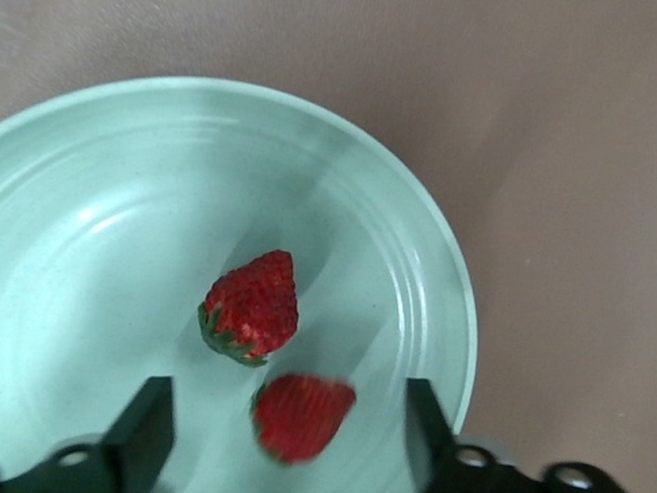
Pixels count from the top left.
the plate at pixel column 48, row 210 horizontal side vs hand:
left
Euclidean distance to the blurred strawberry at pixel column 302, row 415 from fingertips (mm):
26
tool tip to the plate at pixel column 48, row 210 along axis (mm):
8
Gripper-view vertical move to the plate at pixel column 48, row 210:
up
